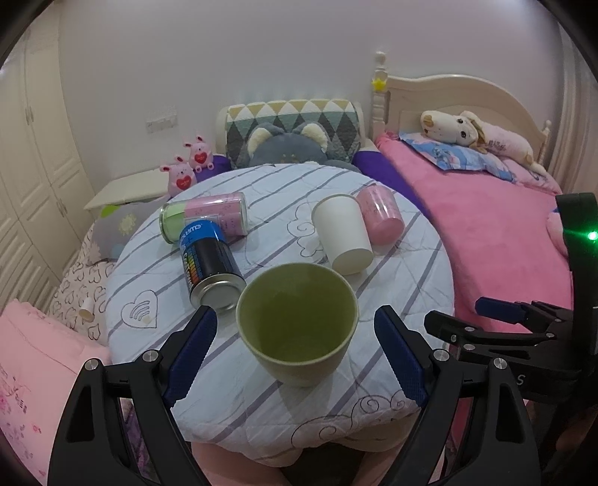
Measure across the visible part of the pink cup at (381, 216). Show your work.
Physical span: about 9.0 cm
Endpoints: (370, 184), (391, 244)
Apparent span = sqrt((391 - 370)^2 + (244 - 184)^2) = 64 px
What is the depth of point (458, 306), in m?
0.482
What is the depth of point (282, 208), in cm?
39.8
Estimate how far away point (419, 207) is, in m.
0.655
